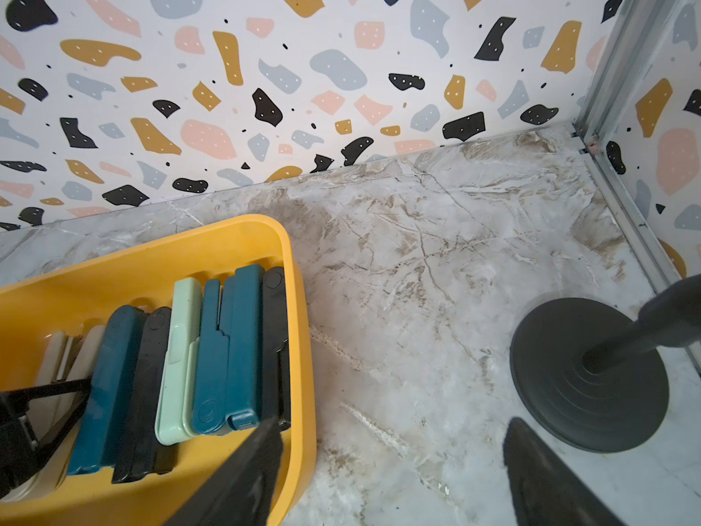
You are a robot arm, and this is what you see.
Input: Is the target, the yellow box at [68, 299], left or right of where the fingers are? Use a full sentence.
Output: For alignment with the yellow box, the direction of travel is left.
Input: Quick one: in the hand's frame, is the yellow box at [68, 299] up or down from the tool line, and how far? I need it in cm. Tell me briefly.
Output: Shift 8.1cm down.
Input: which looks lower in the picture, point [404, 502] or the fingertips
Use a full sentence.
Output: In the picture, point [404, 502] appears lower than the fingertips.
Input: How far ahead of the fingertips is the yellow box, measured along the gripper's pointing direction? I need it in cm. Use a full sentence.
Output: Only counting the approach direction, the yellow box is forward of the fingertip plane by 19.9cm.
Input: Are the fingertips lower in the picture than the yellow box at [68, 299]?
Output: Yes.
